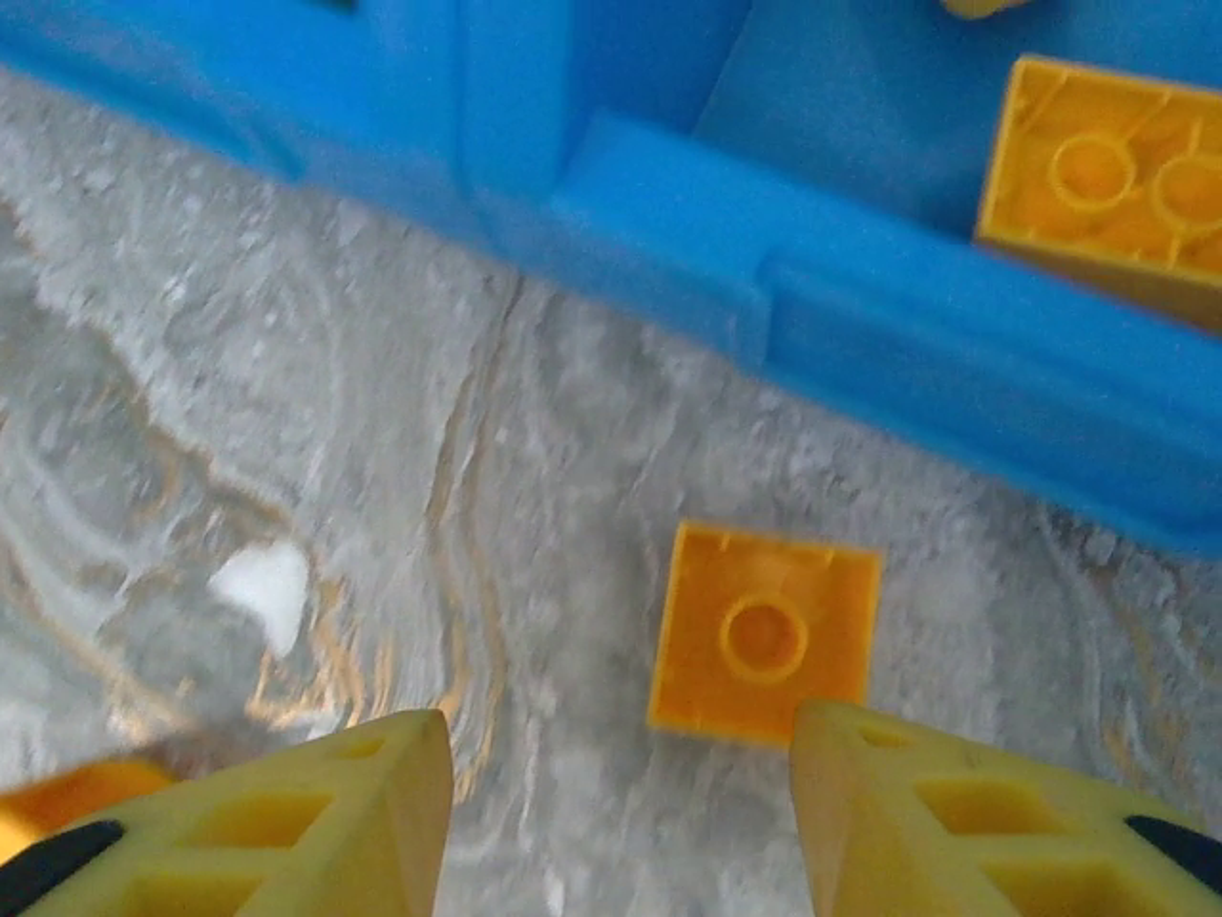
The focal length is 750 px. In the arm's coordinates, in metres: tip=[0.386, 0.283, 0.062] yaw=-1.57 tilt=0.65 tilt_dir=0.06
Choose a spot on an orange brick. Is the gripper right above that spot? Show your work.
Orange brick: at (764, 631)
Where the gripper would land: (633, 702)
Offset right in the image ≈ 0.021 m
Offset up in the image ≈ 0.012 m
Image right, in the arm's axes = (cos(yaw), sin(yaw)) = (cos(-1.57), sin(-1.57)) = (0.001, -1.000)
Image up, in the arm's axes = (-sin(yaw), cos(yaw)) = (1.000, 0.001)
Move = offset right × image right + offset up × image up = 0.021 × (0.001, -1.000) + 0.012 × (1.000, 0.001) = (0.012, -0.021) m
Goal = tip + move = (0.386, 0.283) + (0.012, -0.021) = (0.398, 0.262) m
Length of the move = √(0.012² + (-0.021)²) = 0.024 m
Lined up (within 0.02 m)? 0.024 ≥ 0.02, so no
